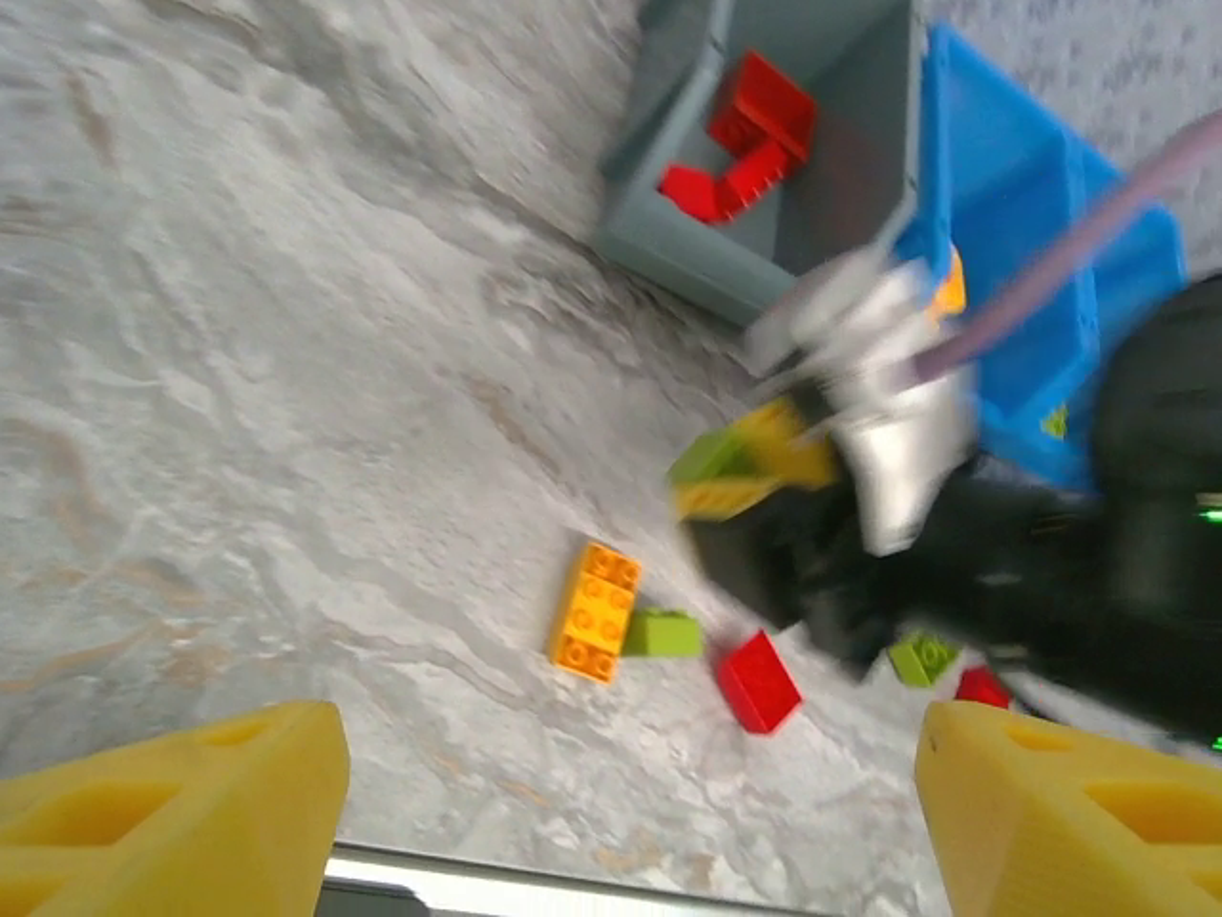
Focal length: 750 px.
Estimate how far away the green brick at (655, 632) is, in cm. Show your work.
True span ≈ 3.7 cm
Edges: (627, 632), (699, 632)
Span in the image = 699 - 627 = 72 px
Depth = focal length × true span / span in the image = 750 × 3.7 / 72 = 38.5 cm
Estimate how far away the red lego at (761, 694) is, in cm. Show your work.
True span ≈ 4.5 cm
Edges: (737, 651), (778, 724)
Span in the image = √((778 - 737)² + (724 - 651)²) = 84 px
Depth = focal length × true span / span in the image = 750 × 4.5 / 84 = 40.2 cm
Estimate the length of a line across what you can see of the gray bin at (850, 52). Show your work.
True span ≈ 18.0 cm
Edges: (608, 152), (917, 166)
Span in the image = √((917 - 608)² + (166 - 152)²) = 309 px
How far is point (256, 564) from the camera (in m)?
0.315
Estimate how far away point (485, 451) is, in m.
0.380
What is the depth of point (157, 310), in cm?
31.9
